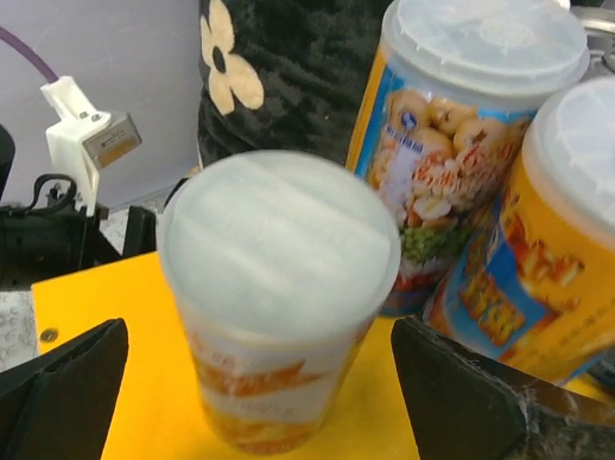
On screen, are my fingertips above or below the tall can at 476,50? below
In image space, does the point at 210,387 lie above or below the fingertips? below
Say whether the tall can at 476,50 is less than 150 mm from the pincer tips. yes
